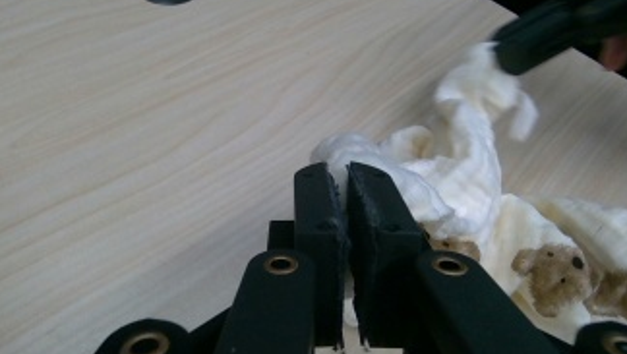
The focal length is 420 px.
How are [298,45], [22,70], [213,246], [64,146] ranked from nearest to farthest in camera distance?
[213,246] → [64,146] → [22,70] → [298,45]

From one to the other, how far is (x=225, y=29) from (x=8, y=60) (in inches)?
5.80

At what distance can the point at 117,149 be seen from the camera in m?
0.239

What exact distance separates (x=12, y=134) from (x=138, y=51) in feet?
0.324

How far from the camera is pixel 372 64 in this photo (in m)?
0.321

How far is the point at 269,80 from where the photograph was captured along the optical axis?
0.963ft

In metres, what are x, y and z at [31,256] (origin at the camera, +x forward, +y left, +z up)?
(0.196, 0.135, -0.038)

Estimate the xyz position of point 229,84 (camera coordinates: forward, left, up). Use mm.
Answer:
(286, 58, 64)

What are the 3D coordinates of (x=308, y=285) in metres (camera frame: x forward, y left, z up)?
(0.068, 0.001, -0.017)

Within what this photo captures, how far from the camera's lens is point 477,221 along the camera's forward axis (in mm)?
183

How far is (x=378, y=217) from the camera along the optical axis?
0.278ft

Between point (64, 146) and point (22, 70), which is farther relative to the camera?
point (22, 70)

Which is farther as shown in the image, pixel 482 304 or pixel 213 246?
pixel 213 246

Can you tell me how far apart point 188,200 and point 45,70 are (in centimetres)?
14.1

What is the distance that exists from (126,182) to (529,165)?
25.1 cm

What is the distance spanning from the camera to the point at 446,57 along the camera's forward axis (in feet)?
1.117

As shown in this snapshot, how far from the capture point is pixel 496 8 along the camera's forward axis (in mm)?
401

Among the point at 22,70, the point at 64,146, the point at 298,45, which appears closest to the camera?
the point at 64,146

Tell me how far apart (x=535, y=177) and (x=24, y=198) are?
301mm

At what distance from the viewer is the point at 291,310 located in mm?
62

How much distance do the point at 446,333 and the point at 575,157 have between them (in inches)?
11.21

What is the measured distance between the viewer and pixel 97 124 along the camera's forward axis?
0.814 feet

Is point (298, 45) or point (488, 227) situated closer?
point (488, 227)
